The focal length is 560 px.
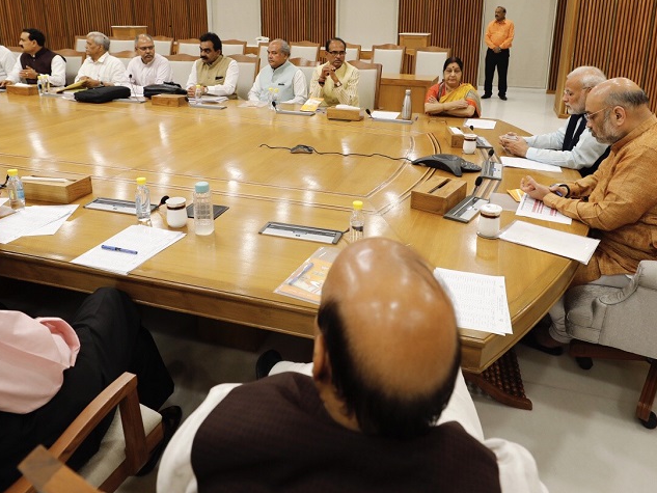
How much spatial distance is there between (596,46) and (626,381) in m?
6.81

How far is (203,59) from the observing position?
5.27 metres

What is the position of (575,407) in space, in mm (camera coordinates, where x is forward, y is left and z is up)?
(2215, -935, -611)

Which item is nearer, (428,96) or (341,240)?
(341,240)

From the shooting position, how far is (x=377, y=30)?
10474 mm

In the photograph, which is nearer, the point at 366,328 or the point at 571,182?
the point at 366,328

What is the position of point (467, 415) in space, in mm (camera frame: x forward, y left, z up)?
(1125, -270, -331)

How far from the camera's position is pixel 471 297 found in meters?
1.59

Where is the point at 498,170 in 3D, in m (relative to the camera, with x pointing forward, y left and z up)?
(2.78, -0.82, 0.37)

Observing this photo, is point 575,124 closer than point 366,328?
No

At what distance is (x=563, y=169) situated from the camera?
2.99 metres

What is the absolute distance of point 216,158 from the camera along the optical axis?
2.92 metres

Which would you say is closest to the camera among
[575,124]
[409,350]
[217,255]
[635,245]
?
[409,350]

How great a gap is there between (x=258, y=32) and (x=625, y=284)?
33.8ft

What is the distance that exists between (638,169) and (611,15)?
6.69 m

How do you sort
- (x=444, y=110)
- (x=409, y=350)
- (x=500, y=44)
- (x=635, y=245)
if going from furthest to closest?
1. (x=500, y=44)
2. (x=444, y=110)
3. (x=635, y=245)
4. (x=409, y=350)

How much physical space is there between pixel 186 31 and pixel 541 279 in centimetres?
1134

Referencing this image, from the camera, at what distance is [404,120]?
3.88m

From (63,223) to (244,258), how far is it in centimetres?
77

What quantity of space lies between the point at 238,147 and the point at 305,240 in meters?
1.39

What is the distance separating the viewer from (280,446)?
716 mm

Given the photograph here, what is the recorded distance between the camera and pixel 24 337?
45.9 inches

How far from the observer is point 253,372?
2346 mm
